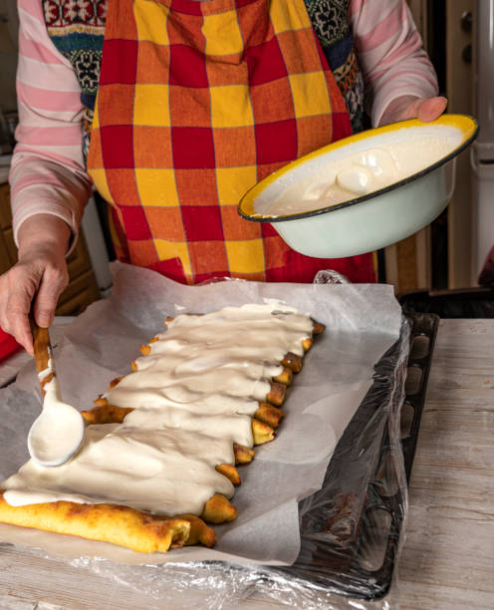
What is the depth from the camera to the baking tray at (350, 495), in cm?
72.5
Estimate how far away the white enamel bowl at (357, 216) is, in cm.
83.7
